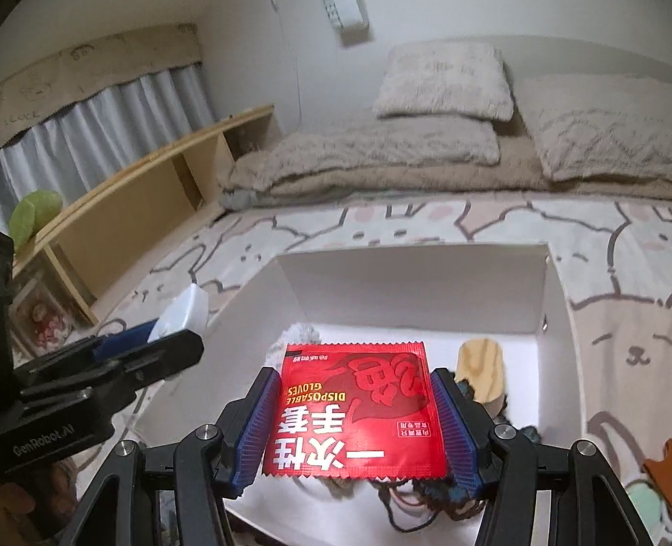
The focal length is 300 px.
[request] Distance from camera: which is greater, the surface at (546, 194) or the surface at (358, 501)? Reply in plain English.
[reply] The farther one is the surface at (546, 194).
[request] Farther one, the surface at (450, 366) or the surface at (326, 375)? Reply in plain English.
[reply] The farther one is the surface at (450, 366).
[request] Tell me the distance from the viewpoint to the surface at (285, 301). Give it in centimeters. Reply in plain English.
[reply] 38 centimetres.
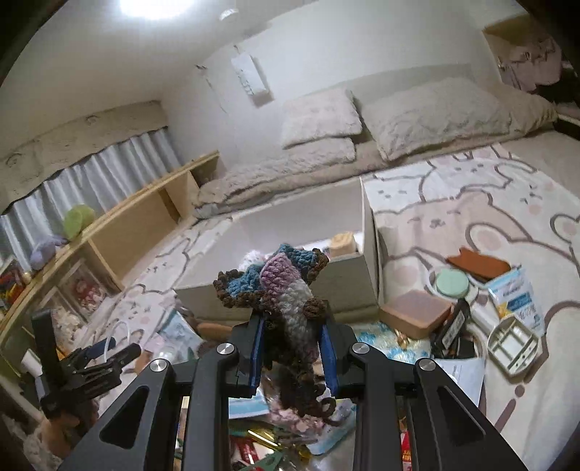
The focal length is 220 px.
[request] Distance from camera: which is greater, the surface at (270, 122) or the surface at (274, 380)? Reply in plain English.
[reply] The farther one is the surface at (270, 122).
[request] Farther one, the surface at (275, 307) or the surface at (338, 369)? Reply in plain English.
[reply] The farther one is the surface at (275, 307).
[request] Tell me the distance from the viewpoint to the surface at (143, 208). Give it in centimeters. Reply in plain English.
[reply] 106 centimetres.
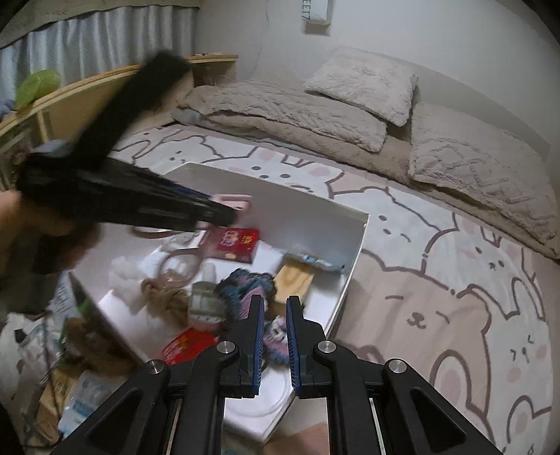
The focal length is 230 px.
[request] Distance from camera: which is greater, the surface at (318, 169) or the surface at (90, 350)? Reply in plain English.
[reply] The farther one is the surface at (318, 169).
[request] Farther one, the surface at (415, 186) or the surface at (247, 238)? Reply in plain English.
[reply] The farther one is the surface at (415, 186).
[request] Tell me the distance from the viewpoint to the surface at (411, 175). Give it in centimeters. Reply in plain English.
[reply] 59 centimetres.
